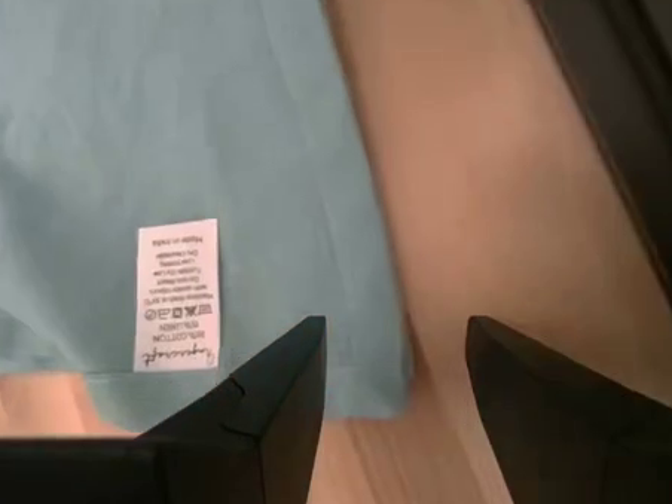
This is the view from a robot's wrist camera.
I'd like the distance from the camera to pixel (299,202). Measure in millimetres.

128

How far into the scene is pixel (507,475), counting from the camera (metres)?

0.085

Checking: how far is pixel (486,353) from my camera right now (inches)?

3.6

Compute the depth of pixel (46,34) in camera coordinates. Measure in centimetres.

17.1

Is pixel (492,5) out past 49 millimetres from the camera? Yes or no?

yes

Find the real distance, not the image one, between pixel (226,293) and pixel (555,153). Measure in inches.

3.7

